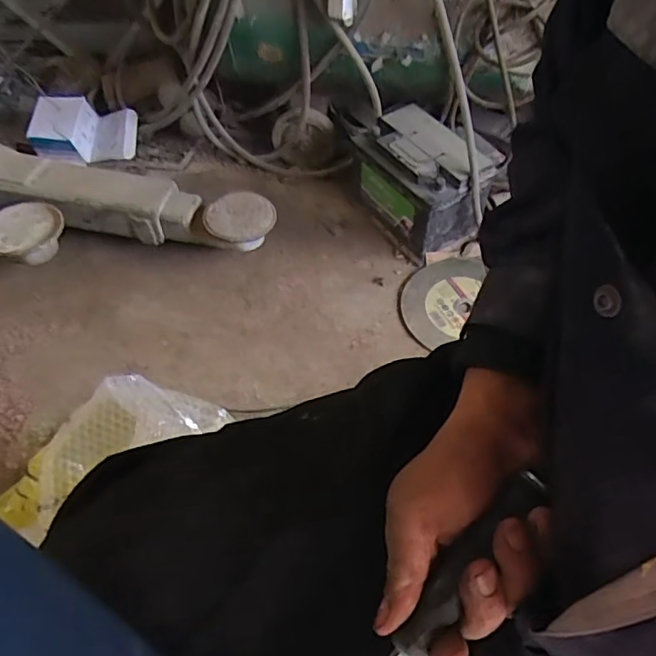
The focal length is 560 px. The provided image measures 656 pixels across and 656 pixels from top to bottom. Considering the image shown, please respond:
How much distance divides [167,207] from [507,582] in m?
0.92

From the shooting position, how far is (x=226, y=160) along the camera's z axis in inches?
48.19

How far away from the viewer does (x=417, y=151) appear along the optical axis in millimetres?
1011

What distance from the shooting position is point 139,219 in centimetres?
105.2

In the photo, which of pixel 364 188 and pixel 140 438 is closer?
pixel 140 438

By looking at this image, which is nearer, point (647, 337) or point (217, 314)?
point (647, 337)

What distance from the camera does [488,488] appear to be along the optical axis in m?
0.30

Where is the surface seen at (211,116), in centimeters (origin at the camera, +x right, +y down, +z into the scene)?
(-24.8, -45.6, 123.4)

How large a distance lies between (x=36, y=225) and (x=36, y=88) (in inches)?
24.24

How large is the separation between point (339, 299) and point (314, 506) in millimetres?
653

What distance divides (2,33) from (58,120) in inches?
18.87

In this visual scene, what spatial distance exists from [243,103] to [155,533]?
1.08 m

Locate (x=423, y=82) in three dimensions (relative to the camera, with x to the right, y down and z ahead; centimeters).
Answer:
(18.8, -47.7, 107.4)

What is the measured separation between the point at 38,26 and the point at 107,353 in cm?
99.4

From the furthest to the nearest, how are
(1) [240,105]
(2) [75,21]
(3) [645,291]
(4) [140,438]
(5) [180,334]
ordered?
(2) [75,21] > (1) [240,105] > (5) [180,334] > (4) [140,438] > (3) [645,291]

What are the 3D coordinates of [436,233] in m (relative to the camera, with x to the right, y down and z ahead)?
(0.206, -0.178, 1.042)

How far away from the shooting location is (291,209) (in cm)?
112.7

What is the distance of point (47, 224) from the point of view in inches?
40.31

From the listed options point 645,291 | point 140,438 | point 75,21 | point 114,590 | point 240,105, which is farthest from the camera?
point 75,21

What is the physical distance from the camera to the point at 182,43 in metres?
1.15

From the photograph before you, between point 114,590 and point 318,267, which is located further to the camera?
point 318,267

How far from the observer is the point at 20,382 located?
37.62 inches

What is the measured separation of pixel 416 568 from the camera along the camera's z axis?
0.30 m
